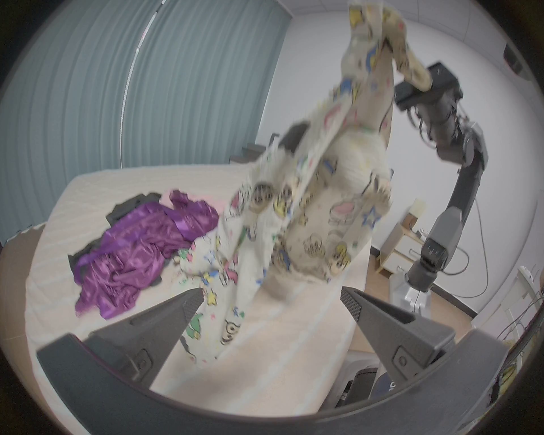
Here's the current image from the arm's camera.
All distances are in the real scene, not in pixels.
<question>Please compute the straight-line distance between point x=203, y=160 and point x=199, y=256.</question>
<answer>about 64.1 inches</answer>
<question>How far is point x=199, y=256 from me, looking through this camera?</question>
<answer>about 8.7 inches</answer>
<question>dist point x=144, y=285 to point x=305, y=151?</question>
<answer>about 13.2 inches</answer>
